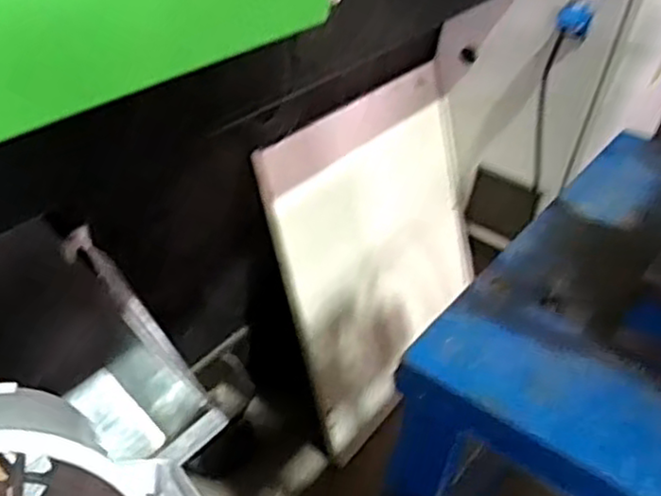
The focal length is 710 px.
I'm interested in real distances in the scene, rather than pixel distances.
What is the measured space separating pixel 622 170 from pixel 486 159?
23.31 inches

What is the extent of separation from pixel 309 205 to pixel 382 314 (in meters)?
0.280

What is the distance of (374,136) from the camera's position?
1.270m

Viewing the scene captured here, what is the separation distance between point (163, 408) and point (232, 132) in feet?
1.271

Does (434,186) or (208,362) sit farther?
(434,186)

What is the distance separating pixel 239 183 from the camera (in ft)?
3.488

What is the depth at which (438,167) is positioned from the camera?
1.447 m

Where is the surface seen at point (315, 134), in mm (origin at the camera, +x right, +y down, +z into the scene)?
(-25, -183, 1151)

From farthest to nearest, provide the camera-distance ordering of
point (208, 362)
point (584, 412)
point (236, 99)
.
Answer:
point (208, 362) → point (236, 99) → point (584, 412)

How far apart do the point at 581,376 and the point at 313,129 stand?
67.1 centimetres

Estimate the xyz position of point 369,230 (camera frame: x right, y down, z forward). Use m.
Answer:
(0.070, -0.032, 1.295)

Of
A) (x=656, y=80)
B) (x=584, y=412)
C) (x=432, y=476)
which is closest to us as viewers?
(x=584, y=412)

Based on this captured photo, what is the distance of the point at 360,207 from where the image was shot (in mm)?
1266

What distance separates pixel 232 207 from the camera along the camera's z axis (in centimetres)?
108.4

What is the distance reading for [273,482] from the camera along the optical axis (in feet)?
4.006

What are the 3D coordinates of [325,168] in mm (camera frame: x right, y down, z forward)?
(-8, -131, 1182)

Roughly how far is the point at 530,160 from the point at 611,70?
0.672 feet

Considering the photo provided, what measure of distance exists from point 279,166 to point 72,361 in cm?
41.6

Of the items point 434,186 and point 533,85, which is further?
point 434,186

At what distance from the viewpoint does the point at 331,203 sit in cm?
119.3

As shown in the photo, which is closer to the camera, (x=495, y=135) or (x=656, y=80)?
(x=495, y=135)

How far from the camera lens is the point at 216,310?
3.908 feet

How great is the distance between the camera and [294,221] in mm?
1116
